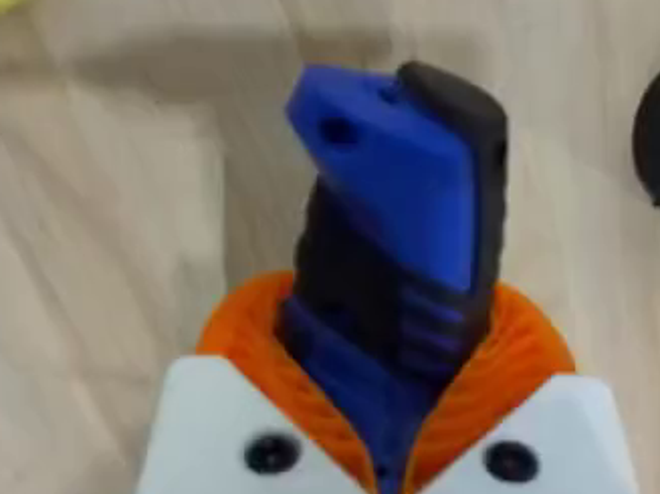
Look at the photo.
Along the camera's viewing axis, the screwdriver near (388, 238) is 16.0 cm out.
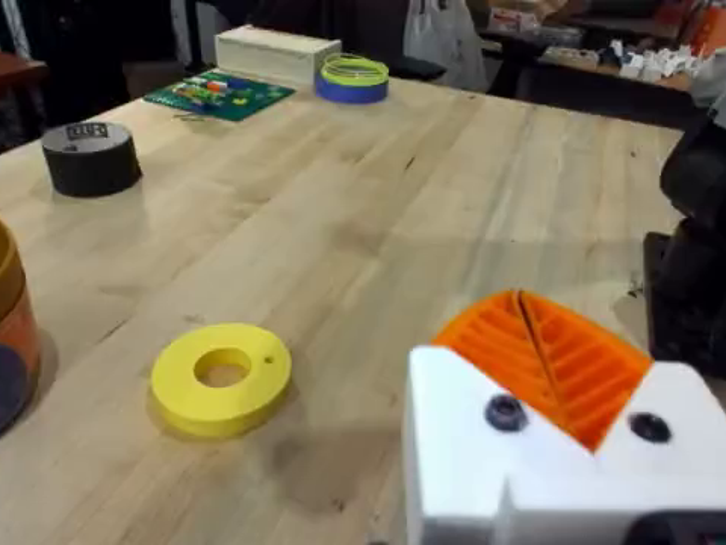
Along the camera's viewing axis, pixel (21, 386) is 33.9 cm out.
